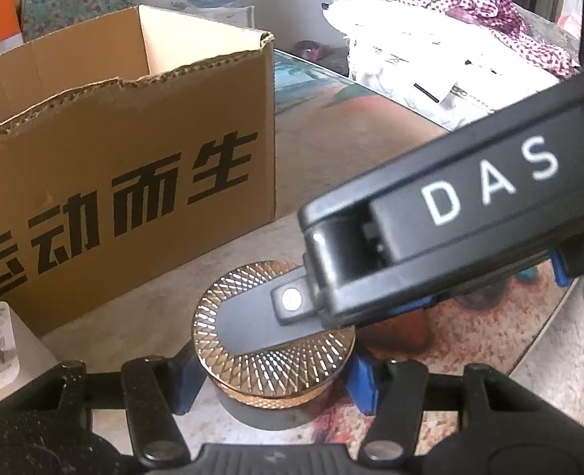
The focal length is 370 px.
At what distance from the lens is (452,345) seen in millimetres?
169

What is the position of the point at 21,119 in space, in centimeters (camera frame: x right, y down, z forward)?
(-9.4, -4.3, 10.1)

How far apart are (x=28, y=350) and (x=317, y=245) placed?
13.0 cm

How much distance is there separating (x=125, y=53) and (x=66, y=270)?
0.23m

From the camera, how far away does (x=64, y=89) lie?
0.27 meters

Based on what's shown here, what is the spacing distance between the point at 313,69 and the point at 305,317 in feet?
1.37

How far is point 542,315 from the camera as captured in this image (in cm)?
18.1

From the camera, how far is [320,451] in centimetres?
6.0

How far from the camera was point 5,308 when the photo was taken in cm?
12.0

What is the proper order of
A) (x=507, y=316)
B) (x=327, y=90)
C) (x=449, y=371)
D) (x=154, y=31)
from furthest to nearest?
(x=327, y=90) > (x=154, y=31) > (x=507, y=316) > (x=449, y=371)

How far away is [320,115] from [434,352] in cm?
24.4

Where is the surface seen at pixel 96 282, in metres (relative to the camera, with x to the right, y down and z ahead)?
(-0.098, 0.022, 0.168)

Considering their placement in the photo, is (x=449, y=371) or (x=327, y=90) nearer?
(x=449, y=371)

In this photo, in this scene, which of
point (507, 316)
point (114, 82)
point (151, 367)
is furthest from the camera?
point (507, 316)

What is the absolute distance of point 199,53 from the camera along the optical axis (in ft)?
0.69

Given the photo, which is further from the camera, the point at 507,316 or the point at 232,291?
the point at 507,316

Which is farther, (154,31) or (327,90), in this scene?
(327,90)

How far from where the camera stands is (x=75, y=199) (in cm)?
13.5

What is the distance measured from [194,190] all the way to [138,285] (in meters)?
0.06

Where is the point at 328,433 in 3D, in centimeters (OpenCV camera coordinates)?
(1.6, 8.1, 13.9)

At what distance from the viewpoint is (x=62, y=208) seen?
133 mm

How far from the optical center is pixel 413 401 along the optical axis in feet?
0.25

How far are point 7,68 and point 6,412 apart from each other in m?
0.31
